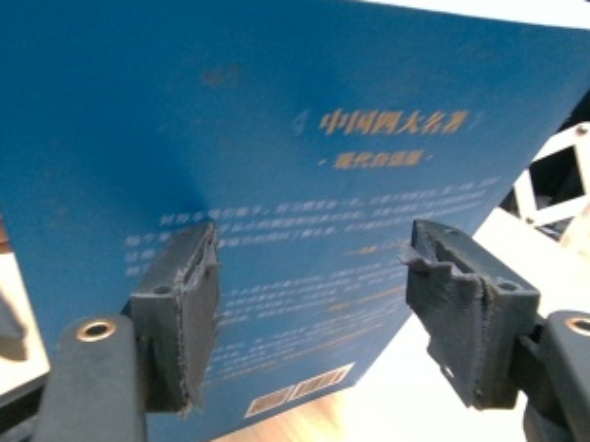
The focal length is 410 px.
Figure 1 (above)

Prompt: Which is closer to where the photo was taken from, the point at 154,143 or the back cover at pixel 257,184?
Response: the point at 154,143

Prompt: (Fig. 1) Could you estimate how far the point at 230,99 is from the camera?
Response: approx. 3.4 in

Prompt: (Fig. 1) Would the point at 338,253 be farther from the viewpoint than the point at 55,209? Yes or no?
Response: yes

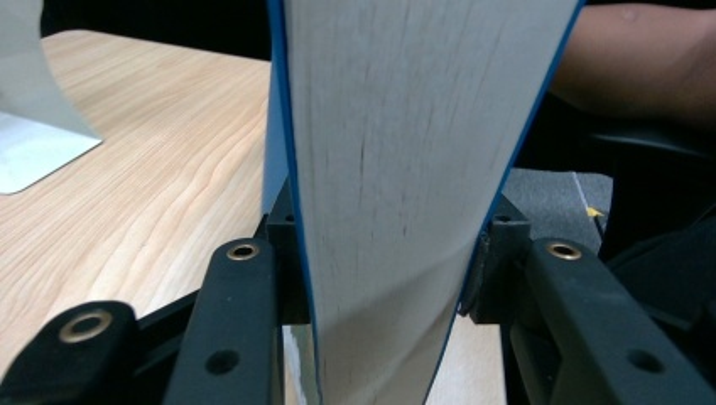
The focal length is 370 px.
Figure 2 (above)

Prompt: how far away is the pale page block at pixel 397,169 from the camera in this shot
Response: approx. 2.5 in

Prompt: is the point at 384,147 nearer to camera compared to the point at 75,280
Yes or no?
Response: yes

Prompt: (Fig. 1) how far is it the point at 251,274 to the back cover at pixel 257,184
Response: approx. 1.5 in

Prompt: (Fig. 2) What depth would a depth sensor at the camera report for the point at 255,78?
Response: approx. 18.5 in

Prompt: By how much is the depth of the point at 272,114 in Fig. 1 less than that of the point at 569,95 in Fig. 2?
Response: 9.0 in

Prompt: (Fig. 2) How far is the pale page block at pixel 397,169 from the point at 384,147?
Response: approx. 0.2 in

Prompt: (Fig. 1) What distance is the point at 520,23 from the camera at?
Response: approx. 4.3 in

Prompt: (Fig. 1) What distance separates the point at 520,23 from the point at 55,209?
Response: approx. 4.8 in

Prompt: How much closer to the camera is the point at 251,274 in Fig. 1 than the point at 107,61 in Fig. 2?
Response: 13.0 in

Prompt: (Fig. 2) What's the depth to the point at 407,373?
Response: approx. 3.6 in

